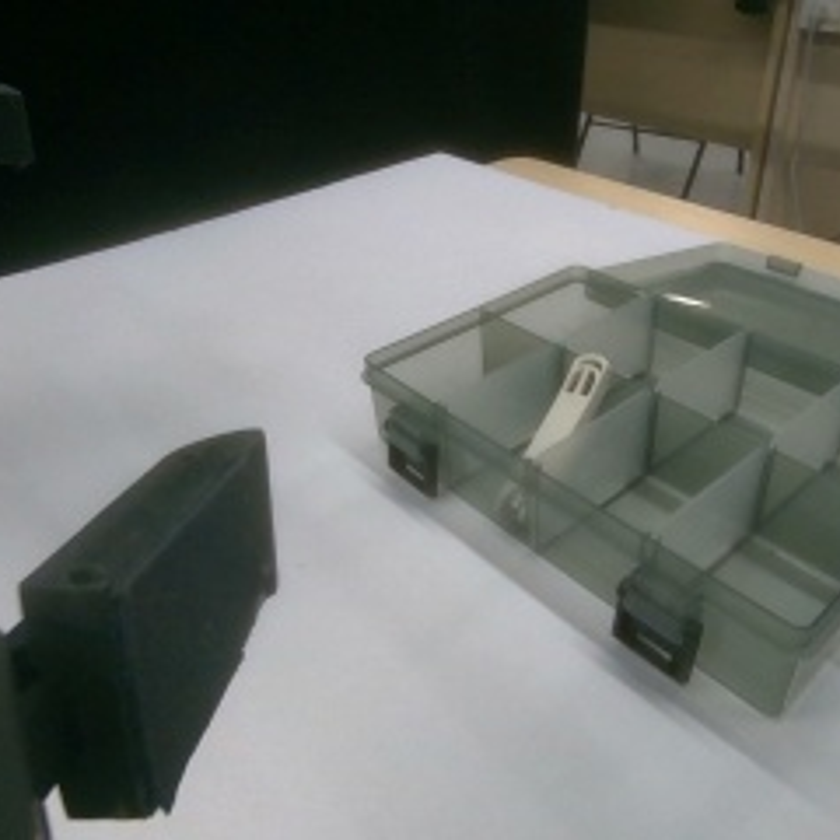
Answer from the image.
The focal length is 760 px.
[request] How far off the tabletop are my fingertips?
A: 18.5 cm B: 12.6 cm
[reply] B: 12.6 cm
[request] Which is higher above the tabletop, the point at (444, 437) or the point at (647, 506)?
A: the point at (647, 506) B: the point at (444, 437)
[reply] B: the point at (444, 437)
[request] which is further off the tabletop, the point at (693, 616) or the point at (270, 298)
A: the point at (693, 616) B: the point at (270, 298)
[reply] A: the point at (693, 616)
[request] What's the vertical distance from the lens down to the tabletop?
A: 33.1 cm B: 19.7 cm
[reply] B: 19.7 cm
